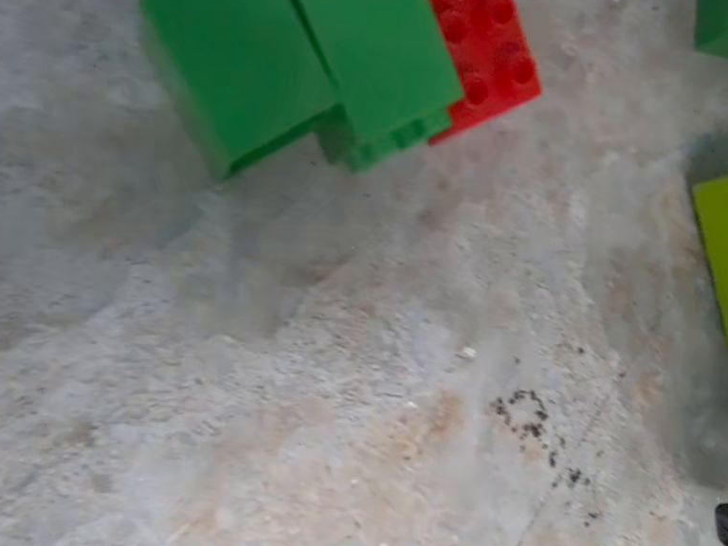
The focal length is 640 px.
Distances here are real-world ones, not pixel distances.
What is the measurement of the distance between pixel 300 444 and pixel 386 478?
29 mm

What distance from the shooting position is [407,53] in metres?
0.165

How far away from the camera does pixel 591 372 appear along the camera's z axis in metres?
0.214

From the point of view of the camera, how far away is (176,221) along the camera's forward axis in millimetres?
178

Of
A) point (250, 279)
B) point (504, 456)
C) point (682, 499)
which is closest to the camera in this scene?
point (250, 279)

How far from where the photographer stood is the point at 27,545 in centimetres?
16.5

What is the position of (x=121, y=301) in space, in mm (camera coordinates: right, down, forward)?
(-65, 8, 173)

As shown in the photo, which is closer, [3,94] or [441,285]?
[3,94]

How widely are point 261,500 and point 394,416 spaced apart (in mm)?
46

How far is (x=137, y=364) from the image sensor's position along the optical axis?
0.174 m

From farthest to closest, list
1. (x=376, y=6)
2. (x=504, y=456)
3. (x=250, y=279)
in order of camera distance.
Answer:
(x=504, y=456) → (x=250, y=279) → (x=376, y=6)

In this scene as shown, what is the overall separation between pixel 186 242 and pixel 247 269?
1.8cm

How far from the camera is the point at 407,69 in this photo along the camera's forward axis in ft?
0.541

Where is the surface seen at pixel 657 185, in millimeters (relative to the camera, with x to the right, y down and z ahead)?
(104, -28, 224)

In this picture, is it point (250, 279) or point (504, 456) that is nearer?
point (250, 279)

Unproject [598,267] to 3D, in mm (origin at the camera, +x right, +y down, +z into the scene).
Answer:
(81, -1, 216)

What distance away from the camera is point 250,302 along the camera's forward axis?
7.21 inches

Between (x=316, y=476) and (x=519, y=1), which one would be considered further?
(x=519, y=1)

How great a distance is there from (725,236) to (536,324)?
73mm

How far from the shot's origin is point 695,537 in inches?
8.88

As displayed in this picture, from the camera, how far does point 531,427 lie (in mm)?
207

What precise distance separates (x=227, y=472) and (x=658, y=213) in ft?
0.545

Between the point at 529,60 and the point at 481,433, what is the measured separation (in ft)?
0.350
